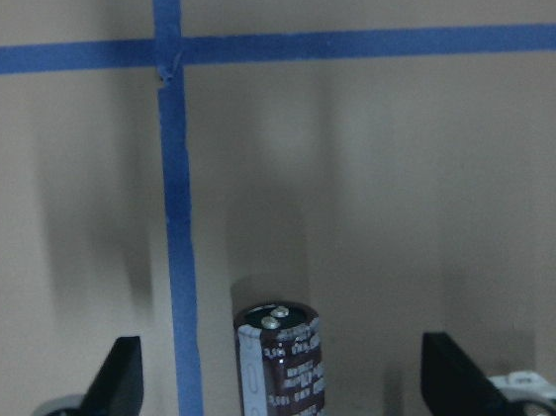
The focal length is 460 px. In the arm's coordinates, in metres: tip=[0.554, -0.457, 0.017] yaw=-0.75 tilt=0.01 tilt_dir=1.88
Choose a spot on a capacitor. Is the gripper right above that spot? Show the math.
Capacitor: at (279, 362)
Spot straight below the gripper: (277, 344)
Error right in the picture ~ 0.000 m
Error up in the picture ~ -0.001 m
Picture right, in the arm's axes = (cos(yaw), sin(yaw)) = (cos(-0.75), sin(-0.75)) = (0.732, -0.682)
Picture up, in the arm's axes = (-sin(yaw), cos(yaw)) = (0.682, 0.732)
Move = error right * picture right + error up * picture up = 0.000 * (0.732, -0.682) + (-0.001) * (0.682, 0.732) = (-0.001, -0.001) m
Target = tip + move = (0.554, -0.457) + (-0.001, -0.001) = (0.553, -0.458) m
Distance to move = sqrt((-0.001)**2 + (-0.001)**2) = 0.001 m
Lined up (within 0.02 m)? 0.001 < 0.02, so yes
